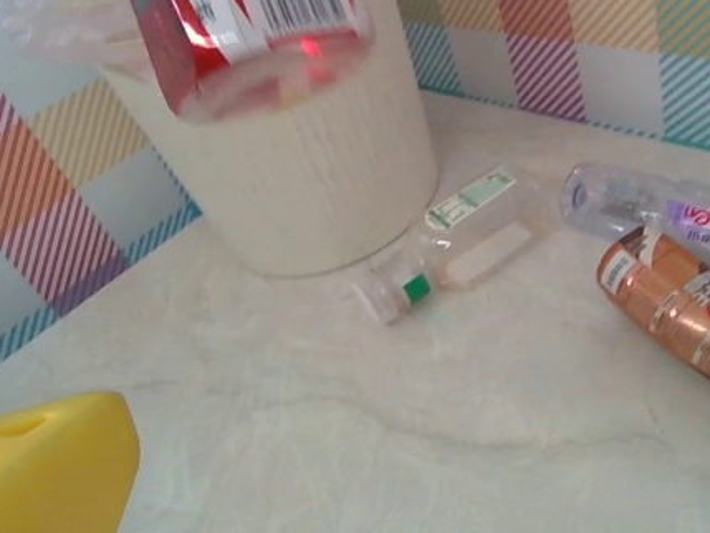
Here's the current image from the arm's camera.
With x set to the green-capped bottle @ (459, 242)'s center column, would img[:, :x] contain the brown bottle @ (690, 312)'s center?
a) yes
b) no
b
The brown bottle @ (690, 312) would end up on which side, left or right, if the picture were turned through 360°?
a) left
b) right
b
